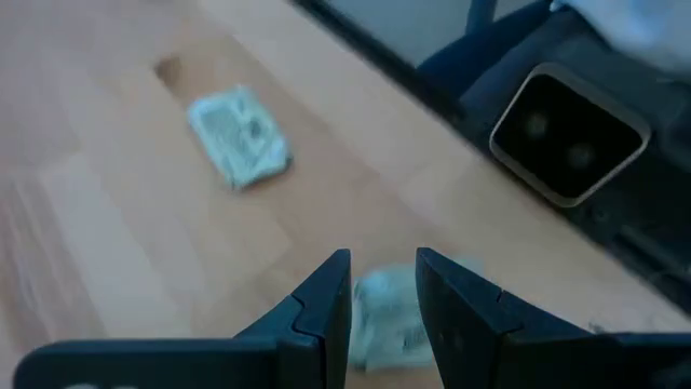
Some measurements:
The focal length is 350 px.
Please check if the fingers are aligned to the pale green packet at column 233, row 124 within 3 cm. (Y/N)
N.
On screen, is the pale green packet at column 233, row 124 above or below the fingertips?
Above.
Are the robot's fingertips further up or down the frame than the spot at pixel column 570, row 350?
Up.
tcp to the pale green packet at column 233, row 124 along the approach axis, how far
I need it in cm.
~7.1 cm.
